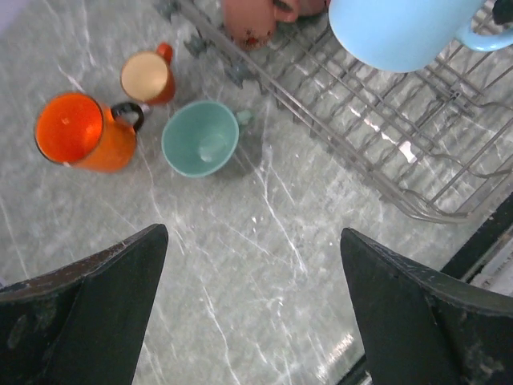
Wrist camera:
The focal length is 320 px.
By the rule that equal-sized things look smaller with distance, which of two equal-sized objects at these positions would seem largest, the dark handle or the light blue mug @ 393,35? The light blue mug
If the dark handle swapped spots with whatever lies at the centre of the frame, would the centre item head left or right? Left
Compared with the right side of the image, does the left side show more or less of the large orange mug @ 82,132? More
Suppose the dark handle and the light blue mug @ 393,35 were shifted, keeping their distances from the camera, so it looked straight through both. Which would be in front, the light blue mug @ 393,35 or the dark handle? The light blue mug
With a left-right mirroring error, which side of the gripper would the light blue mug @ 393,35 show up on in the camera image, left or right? Left
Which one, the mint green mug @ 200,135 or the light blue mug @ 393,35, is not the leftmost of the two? The light blue mug
